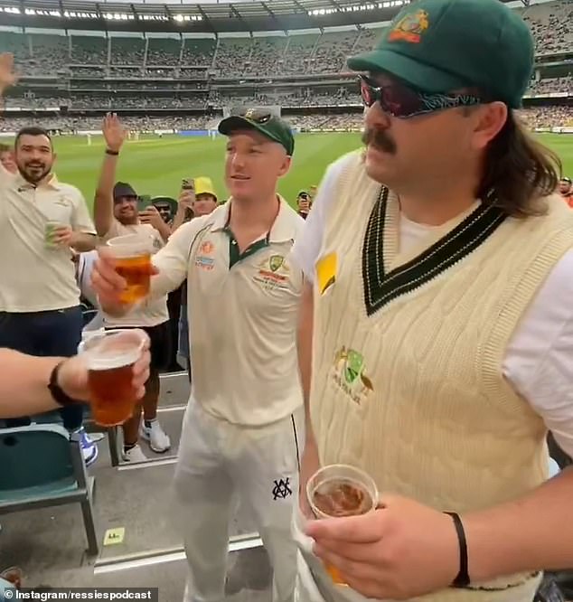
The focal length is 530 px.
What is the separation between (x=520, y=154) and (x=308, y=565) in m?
1.03

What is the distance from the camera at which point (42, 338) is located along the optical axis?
3.27 meters

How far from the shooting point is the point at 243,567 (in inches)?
97.1

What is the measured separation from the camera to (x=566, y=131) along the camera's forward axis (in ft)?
75.3

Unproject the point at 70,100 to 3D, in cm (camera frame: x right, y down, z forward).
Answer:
(-1103, -1020, 2723)

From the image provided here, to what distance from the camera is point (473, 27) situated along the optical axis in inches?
34.8

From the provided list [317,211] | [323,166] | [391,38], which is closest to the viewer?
[391,38]

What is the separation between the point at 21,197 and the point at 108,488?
5.97 ft

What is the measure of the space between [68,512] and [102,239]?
5.61 feet

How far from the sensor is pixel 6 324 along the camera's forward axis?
322 cm

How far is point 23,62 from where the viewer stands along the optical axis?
26.0m

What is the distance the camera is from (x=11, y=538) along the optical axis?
259 cm

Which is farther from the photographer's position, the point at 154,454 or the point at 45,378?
the point at 154,454

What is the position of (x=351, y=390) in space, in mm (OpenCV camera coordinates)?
(128, 178, 1057)

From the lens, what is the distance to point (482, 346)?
83 centimetres

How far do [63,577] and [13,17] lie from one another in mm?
25886

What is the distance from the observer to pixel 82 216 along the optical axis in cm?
351

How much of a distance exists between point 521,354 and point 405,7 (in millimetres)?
667

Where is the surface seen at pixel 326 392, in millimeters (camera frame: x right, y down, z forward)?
(86, 196, 1140)

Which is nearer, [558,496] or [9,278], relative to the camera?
[558,496]

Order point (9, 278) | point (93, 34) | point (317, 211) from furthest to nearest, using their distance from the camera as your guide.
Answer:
point (93, 34)
point (9, 278)
point (317, 211)

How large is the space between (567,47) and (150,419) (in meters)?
28.3

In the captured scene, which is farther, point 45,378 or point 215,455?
point 215,455
